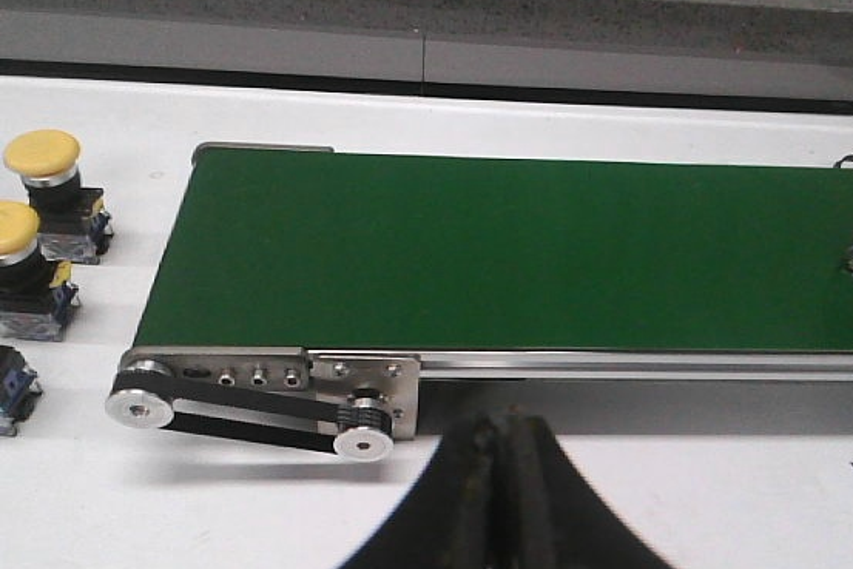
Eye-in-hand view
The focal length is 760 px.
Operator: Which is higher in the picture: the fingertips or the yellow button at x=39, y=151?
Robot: The yellow button at x=39, y=151 is higher in the picture.
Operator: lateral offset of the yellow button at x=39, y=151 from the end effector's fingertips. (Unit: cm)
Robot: About 24cm to the left.
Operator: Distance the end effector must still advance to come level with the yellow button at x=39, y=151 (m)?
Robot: I'd say 0.32m.
